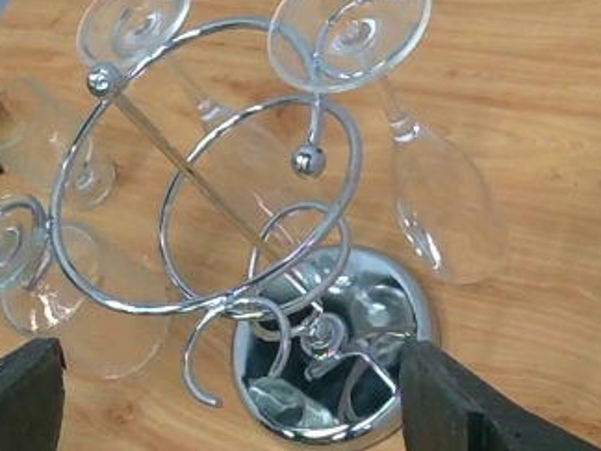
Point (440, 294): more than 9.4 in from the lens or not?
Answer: yes
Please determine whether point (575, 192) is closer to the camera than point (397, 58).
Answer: no
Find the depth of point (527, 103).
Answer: about 23.1 in
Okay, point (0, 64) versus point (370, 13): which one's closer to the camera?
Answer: point (370, 13)
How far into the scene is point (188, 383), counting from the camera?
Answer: about 22.8 in
